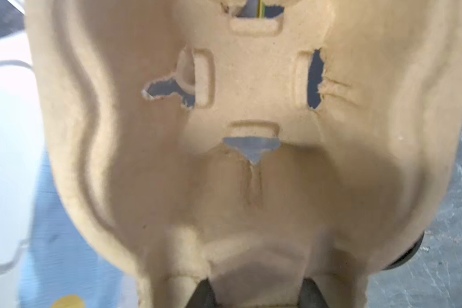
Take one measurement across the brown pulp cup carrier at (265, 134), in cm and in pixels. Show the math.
Actual span ~ 10.2 cm
Edge pixels: (46, 134), (459, 134)
Span in the image = 459 - 46 = 413 px
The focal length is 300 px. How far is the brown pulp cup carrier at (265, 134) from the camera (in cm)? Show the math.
Depth = focal length * actual span / span in the image = 300 * 10.2 / 413 = 7.4 cm
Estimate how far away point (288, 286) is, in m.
0.090
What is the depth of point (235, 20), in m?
0.106
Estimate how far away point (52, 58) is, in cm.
6.9
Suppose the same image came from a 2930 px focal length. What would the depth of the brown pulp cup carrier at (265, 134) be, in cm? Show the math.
Depth = focal length * actual span / span in the image = 2930 * 10.2 / 413 = 72.4 cm
